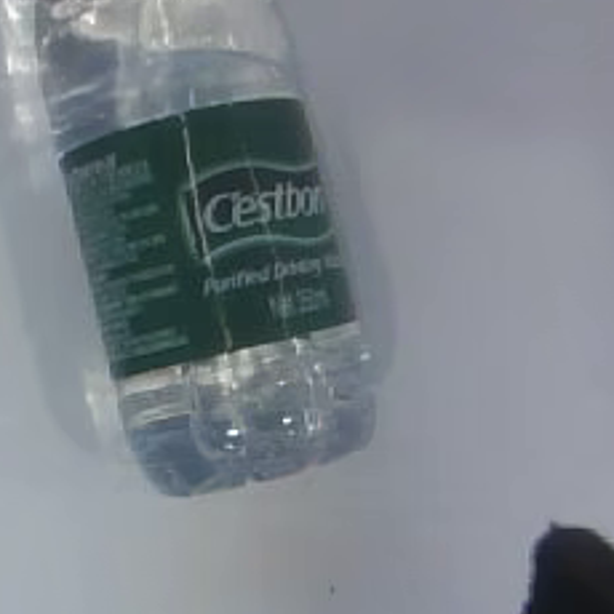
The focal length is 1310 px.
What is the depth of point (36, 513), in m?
0.333
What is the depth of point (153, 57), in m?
0.288
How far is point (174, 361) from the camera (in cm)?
28.5
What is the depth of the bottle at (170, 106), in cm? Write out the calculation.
True span ≈ 5.7 cm
Edge pixels: (54, 136), (294, 76)
Apparent span = √((294 − 54)² + (136 − 76)²) = 247 px
Distance from the camera = focal length × true span / apparent span = 1310 × 5.7 / 247 = 30.2 cm
